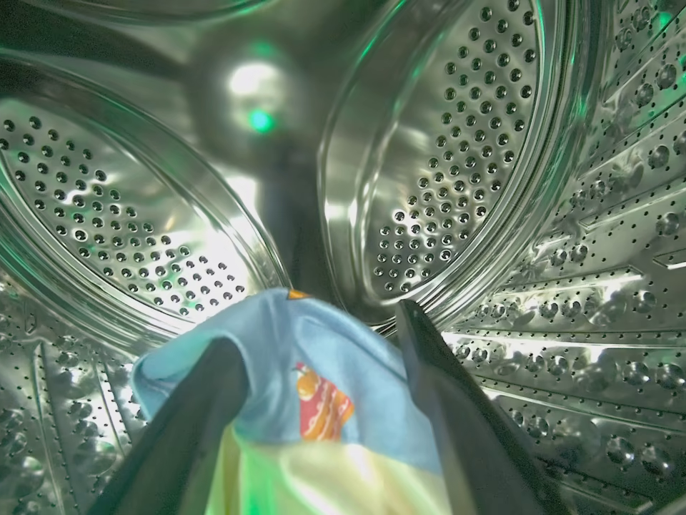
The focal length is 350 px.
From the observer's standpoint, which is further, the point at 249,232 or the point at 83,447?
the point at 249,232

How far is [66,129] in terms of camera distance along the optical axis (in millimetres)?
279

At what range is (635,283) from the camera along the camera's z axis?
22.6 centimetres

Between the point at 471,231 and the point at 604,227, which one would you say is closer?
the point at 604,227

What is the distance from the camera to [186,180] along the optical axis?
1.047 ft

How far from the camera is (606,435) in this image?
0.205 metres

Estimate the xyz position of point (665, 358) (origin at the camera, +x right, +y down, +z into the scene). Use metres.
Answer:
(0.182, 0.057, 0.195)

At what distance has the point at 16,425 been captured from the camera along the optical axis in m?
0.235

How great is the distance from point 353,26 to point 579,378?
301 mm

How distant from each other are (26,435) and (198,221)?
8.20 inches

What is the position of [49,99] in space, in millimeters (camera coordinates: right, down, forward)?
(-238, -128, 267)

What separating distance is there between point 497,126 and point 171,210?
0.315 metres

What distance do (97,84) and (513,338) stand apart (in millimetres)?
398

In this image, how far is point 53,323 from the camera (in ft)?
0.998

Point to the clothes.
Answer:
(339, 371)

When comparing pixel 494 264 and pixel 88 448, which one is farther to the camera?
pixel 494 264

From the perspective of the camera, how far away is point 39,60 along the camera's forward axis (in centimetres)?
24.5

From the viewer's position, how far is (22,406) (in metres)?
0.246
